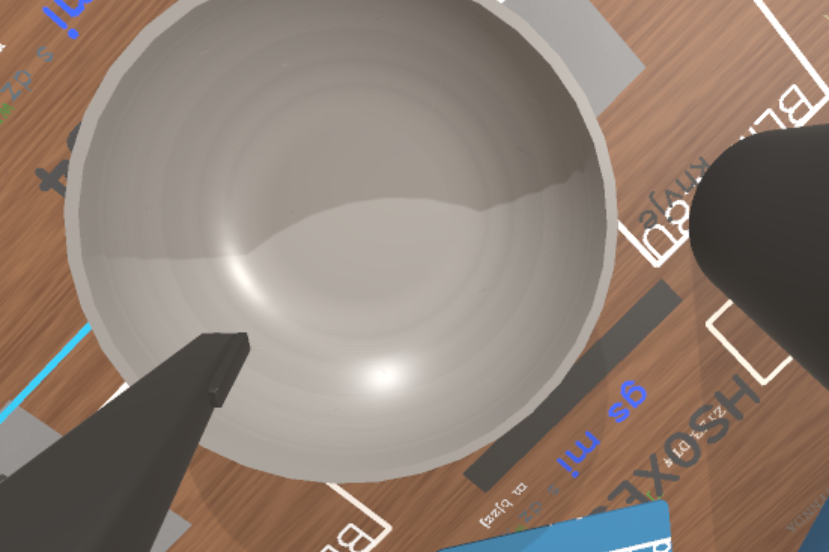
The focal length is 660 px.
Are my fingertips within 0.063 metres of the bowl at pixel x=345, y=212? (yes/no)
No.
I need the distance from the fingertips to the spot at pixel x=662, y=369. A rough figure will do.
~0.12 metres.
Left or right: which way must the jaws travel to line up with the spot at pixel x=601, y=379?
Right.
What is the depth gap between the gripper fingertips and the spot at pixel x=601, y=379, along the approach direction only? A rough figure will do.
~0.08 metres.
